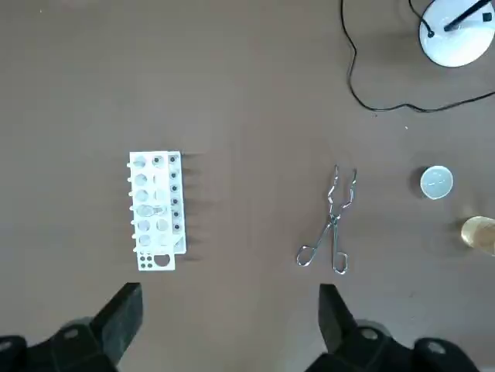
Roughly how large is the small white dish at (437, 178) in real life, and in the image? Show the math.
Physical span ~ 6.6 cm
Opposite edges: (436, 166), (436, 198)
Span in pixels = 198 - 166 = 32 px
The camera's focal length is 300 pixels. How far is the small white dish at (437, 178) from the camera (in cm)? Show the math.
Depth = focal length * physical span / span in pixels = 300 * 6.6 / 32 = 61.9 cm
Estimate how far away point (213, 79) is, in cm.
60.9
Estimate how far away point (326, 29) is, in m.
0.591
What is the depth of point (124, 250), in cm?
65.9
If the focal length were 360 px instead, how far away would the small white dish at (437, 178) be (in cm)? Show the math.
Depth = focal length * physical span / span in pixels = 360 * 6.6 / 32 = 74.2 cm
